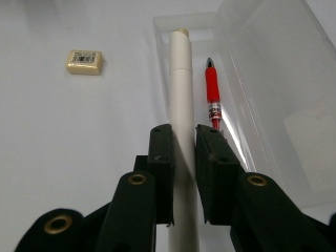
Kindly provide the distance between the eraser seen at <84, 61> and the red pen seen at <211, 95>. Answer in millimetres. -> 129 mm
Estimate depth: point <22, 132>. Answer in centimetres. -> 20.1 cm
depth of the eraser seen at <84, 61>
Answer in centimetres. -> 22.3 cm
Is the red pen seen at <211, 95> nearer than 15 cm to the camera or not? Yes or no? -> no
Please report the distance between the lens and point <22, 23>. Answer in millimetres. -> 262 mm
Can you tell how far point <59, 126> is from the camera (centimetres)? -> 20.5 cm
